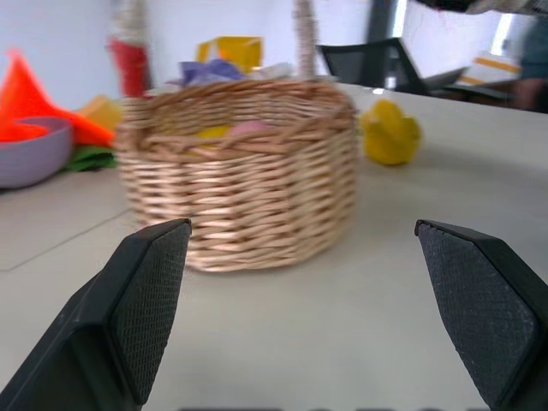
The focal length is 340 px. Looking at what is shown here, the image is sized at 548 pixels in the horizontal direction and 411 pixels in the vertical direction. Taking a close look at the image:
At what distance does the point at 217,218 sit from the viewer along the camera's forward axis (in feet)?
0.738

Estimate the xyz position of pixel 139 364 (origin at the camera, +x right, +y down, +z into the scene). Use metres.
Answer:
(-0.027, 0.032, 0.068)

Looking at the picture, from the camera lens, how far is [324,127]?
0.223m

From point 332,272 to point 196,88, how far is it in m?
0.232

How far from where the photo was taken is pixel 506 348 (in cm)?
6.2

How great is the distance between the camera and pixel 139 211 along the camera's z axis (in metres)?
0.252

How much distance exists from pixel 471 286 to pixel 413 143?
0.355m

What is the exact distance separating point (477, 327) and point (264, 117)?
330 mm

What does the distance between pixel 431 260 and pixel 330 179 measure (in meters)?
0.148

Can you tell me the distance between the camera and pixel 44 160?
1.197ft

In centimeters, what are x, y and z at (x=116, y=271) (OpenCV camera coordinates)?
(-3.2, 1.3, 6.7)

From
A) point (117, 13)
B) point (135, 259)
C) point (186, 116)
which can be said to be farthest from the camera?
point (186, 116)

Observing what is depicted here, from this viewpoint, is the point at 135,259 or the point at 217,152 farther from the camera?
the point at 217,152

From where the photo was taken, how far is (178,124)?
0.342m

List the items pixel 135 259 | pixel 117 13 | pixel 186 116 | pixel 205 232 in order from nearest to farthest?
pixel 135 259
pixel 117 13
pixel 205 232
pixel 186 116

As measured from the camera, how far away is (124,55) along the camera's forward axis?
19.3 centimetres

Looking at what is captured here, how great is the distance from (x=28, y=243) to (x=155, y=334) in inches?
11.50

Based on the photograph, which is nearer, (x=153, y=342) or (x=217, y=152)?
(x=153, y=342)

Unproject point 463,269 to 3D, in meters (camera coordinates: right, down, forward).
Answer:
(0.043, 0.014, 0.077)

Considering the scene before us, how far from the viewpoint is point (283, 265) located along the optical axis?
250 mm

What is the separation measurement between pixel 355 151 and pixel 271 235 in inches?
3.76

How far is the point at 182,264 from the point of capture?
0.315 feet

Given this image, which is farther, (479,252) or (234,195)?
(234,195)
